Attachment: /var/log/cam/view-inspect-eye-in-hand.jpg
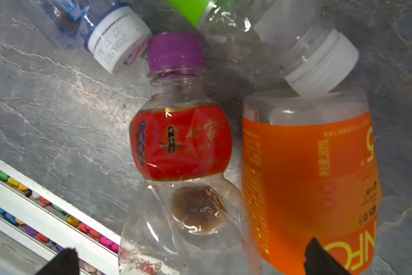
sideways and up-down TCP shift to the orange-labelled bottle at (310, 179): 5.4 centimetres to the right, 1.1 centimetres up
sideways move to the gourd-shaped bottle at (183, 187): 0.3 centimetres to the left
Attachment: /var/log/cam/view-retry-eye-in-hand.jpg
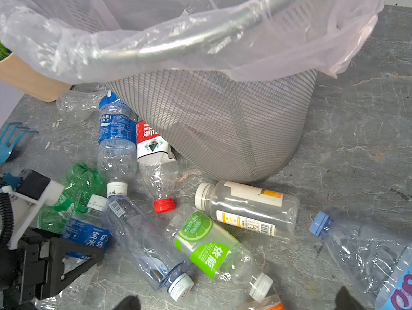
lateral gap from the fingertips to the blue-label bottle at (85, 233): 23.0 centimetres to the left
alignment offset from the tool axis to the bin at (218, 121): 1.5 centimetres to the left, 3.7 centimetres up
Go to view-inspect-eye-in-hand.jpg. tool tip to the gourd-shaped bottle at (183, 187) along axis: 3.7 centimetres
